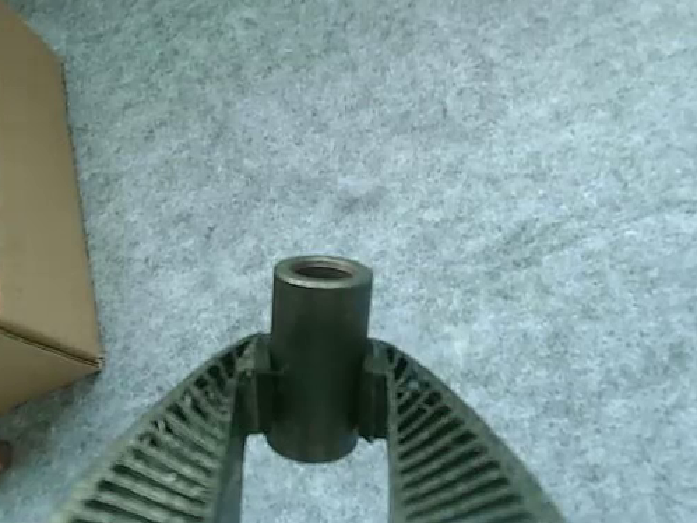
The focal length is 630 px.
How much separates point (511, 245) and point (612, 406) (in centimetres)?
5.1

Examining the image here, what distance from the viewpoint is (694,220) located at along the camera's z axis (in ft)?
0.57

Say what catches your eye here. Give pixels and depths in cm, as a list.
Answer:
- open-topped box [20, 178]: 20.5 cm
- upright black sleeve [319, 333]: 11.3 cm

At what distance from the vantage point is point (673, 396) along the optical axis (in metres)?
0.16

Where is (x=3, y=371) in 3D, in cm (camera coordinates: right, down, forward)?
(-10.2, 3.2, 18.9)

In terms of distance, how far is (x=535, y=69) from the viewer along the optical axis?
0.21 meters

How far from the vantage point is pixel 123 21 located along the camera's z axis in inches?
10.75

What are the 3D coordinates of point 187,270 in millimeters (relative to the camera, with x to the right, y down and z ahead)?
(-55, 3, 215)

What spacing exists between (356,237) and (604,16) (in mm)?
111

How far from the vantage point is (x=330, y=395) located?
116mm

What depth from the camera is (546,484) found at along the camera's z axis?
16.1 centimetres

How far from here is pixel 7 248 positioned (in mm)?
184

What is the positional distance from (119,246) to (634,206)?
171 millimetres

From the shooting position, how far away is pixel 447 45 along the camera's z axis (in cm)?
22.0

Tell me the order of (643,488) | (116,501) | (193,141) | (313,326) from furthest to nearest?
(193,141) → (643,488) → (313,326) → (116,501)

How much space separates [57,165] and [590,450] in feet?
0.66

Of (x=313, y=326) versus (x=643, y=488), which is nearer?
(x=313, y=326)

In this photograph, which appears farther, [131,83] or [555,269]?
[131,83]
